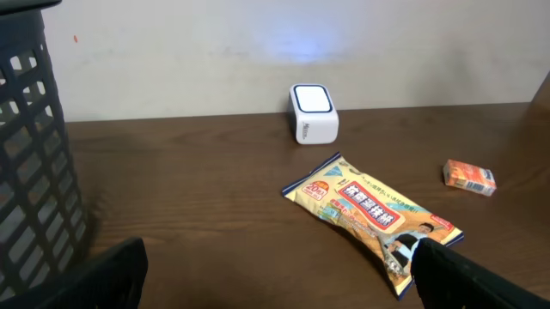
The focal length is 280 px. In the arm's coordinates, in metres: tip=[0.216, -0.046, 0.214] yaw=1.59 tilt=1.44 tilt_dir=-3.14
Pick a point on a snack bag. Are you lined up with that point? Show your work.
Snack bag: pixel (342, 196)
Where the gripper would land if it went straight down: below the image
Error right in the image ≈ 0.107 m
Error up in the image ≈ 0.235 m
Image right, in the arm's axes = (cos(yaw), sin(yaw)) = (cos(1.59), sin(1.59)) = (-0.019, 1.000)
Image up, in the arm's axes = (-sin(yaw), cos(yaw)) = (-1.000, -0.019)
Move = error right * image right + error up * image up = 0.107 * (-0.019, 1.000) + 0.235 * (-1.000, -0.019) = (-0.237, 0.103) m
New position = tip + move = (0.216, -0.046) + (-0.237, 0.103) = (-0.021, 0.057) m
Length of the move = sqrt((-0.237)^2 + 0.103^2) = 0.258 m
Lined up (within 0.02 m)? 0.258 >= 0.02, so no
